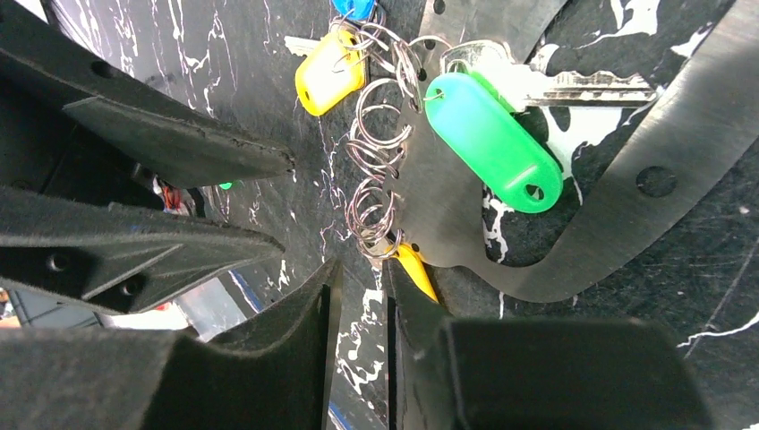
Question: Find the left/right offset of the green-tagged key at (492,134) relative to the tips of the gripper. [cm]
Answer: right 3.9

